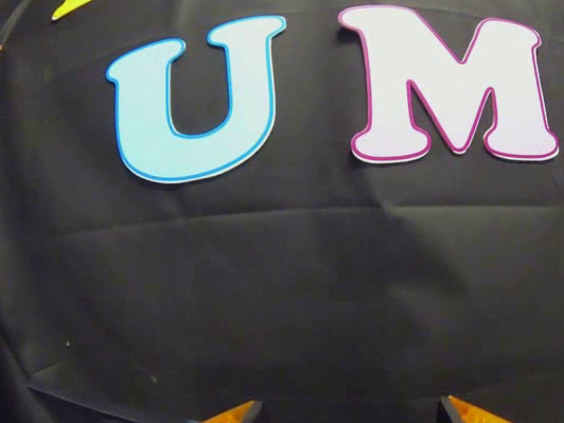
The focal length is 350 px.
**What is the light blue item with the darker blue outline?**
It is a cut-out of the letter U.

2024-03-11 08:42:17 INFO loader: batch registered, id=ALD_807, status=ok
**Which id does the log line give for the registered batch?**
The registered batch has the id ALD_807.

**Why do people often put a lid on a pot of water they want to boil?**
A lid traps heat and steam, so the water boils sooner.

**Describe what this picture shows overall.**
Two decorative letter cut-outs, a blue U and a pale pink-edged M, sit on a creased black fabric-like surface. Part of something yellow shows at the top left, and two orange tips poke in at the bottom edge.

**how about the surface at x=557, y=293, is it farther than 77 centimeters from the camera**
No.

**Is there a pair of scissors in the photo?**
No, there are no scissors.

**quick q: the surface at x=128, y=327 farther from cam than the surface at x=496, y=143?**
Yes.

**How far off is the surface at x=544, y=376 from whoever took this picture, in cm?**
44.1 centimeters.

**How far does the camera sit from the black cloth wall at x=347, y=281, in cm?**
50.6 centimeters.

